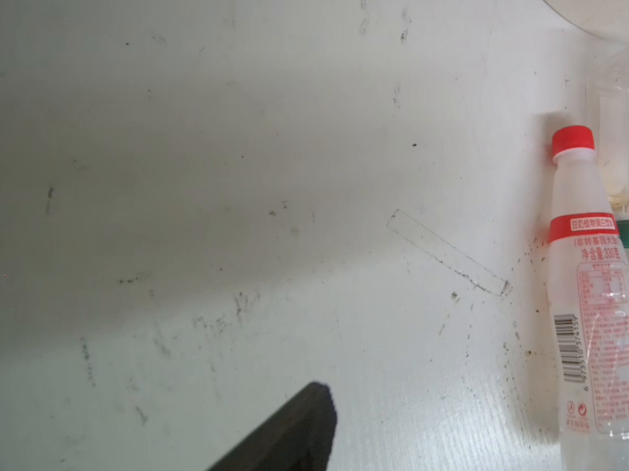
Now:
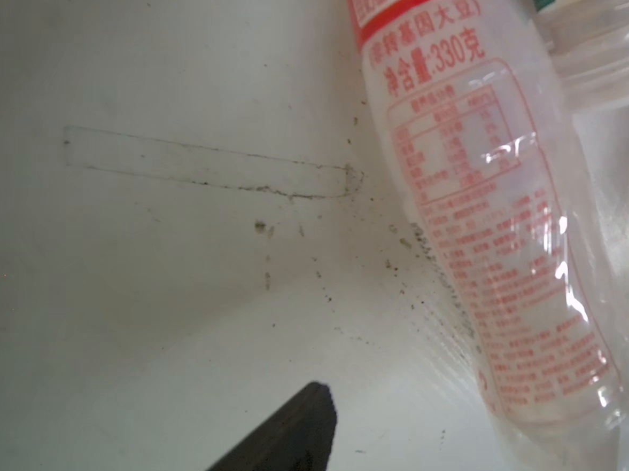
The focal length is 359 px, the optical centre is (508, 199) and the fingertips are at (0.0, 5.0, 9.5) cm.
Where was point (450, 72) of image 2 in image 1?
[609, 259]
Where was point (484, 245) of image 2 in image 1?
[609, 330]
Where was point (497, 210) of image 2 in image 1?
[617, 316]
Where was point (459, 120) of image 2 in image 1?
[610, 277]
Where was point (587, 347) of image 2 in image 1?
out of view
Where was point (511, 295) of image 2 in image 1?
[613, 358]
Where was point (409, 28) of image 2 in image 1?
[597, 239]
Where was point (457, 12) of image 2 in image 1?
[613, 241]
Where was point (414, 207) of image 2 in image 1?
[577, 306]
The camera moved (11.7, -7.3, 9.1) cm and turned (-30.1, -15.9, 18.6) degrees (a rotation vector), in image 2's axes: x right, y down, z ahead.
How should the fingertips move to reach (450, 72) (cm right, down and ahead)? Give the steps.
Same point in image 1: (609, 259)
Lens distortion: small
Corrected for the turn = (609, 259) rotated by (30.1, 15.9, -18.6) degrees = (727, -4)
Shift in x = 727 - 450 = 277 px
Pixels from centre = 727 - 508 = 219 px
Depth = (focal length × move right - pixels from centre × move ahead) / shift = (359 × 11.7 - 219 × 9.1) / 277 = (4200.3 - 1992.9) / 277 = 2207.4 / 277 = 8.0 cm
Right of the camera = (x - centre x) × depth / focal length = (450 - 508) × 8.0 / 359 = -1.3 cm
Down from the camera = (y - centre y) × depth / focal length = (72 - 199) × 8.0 / 359 = -2.8 cm
From the fingertips = (right, down, depth) - fingertips = (-1.3, -2.8, 8.0) - (0.0, 5.0, 9.5) = (-1.3, -7.8, -1.5) cm
Between the fingers? no
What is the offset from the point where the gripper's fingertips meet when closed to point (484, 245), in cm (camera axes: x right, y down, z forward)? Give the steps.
Same point in image 1: (609, 330)
Lens distortion: small
Corrected for the turn = (609, 330) rotated by (30.1, 15.9, -18.6) degrees = (735, 80)
Shift in x = 735 - 484 = 251 px
Pixels from centre = 735 - 508 = 227 px
Depth = (focal length × move right - pixels from centre × move ahead) / shift = (359 × 11.7 - 227 × 9.1) / 251 = (4200.3 - 2065.7) / 251 = 2134.6 / 251 = 8.5 cm
Right of the camera = (x - centre x) × depth / focal length = (484 - 508) × 8.5 / 359 = -0.6 cm
Down from the camera = (y - centre y) × depth / focal length = (245 - 199) × 8.5 / 359 = 1.1 cm
From the fingertips = (right, down, depth) - fingertips = (-0.6, 1.1, 8.5) - (0.0, 5.0, 9.5) = (-0.6, -3.9, -1.0) cm
Between the fingers? no
